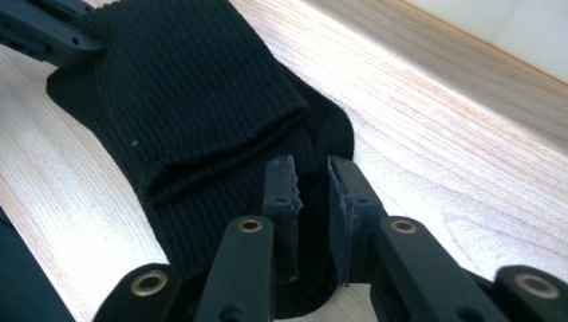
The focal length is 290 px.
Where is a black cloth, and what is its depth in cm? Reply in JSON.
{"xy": [194, 108], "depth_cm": 11.4}
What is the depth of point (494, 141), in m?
0.11
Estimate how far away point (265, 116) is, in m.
0.11
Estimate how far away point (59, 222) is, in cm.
14.2
